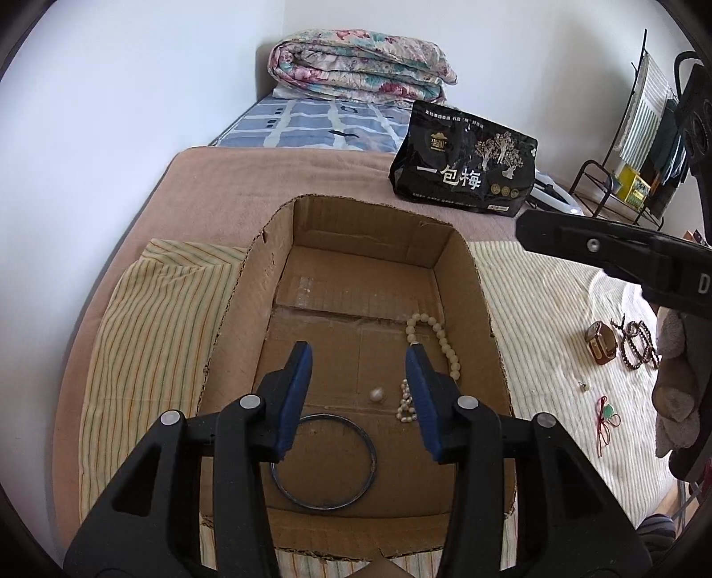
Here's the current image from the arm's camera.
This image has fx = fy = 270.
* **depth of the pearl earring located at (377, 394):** 0.19 metres
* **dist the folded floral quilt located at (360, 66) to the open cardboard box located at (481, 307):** 1.04 metres
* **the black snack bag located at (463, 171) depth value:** 0.36 metres
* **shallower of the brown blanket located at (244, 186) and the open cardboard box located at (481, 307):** The open cardboard box
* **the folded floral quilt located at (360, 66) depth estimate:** 0.81 metres
